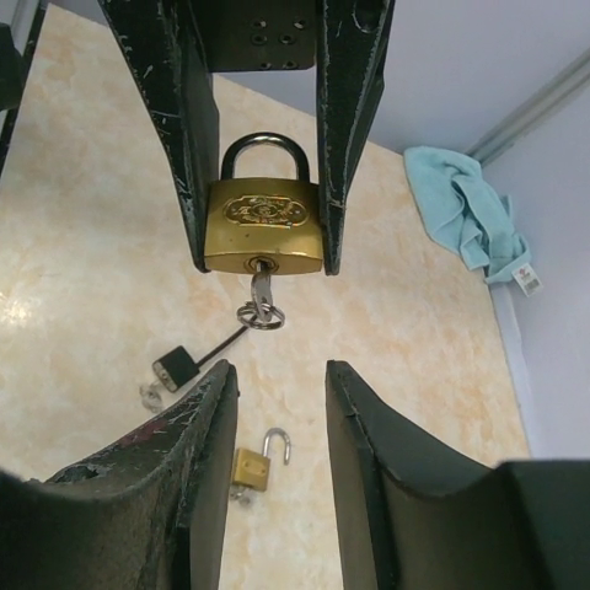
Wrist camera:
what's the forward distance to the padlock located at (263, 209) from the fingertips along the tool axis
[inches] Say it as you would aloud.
Two inches.
